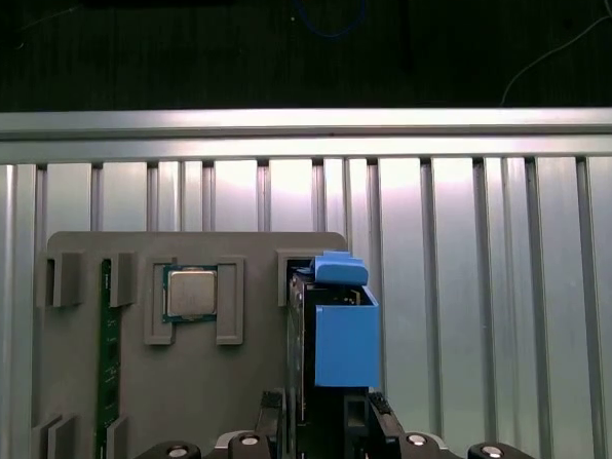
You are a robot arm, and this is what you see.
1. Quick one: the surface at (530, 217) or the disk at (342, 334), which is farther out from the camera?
The surface at (530, 217)
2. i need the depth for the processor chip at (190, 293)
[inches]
10.5 inches
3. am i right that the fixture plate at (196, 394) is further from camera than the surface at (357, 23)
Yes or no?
No
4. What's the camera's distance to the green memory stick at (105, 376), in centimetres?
25.0 centimetres
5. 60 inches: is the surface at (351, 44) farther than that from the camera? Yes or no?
No
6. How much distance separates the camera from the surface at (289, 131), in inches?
11.7 inches
